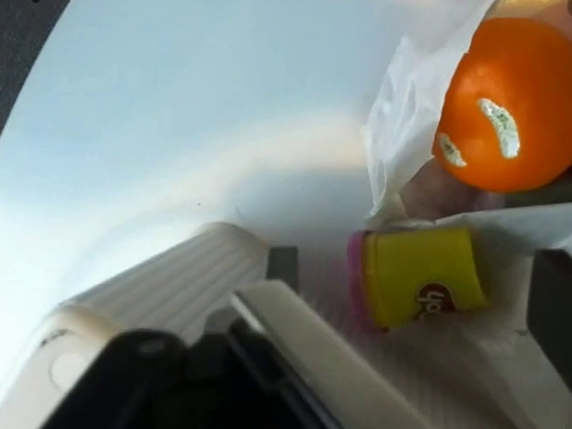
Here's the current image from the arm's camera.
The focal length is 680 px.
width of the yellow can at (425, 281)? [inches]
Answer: 2.2 in
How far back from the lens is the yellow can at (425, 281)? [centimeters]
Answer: 29.6 cm
